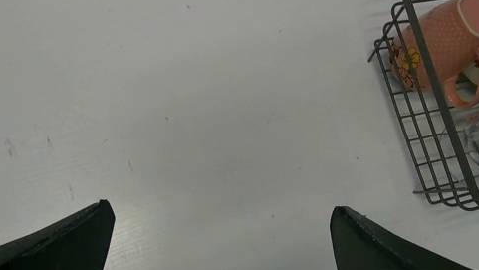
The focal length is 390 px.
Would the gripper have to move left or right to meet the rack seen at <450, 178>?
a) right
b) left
a)
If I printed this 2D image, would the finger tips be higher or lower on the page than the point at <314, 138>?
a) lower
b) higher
a)
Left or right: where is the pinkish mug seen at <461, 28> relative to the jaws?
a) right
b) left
a)
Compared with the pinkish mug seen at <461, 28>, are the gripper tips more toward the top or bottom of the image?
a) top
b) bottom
b)
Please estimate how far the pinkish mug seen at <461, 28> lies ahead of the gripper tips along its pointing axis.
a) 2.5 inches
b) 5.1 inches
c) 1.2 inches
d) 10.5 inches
d)
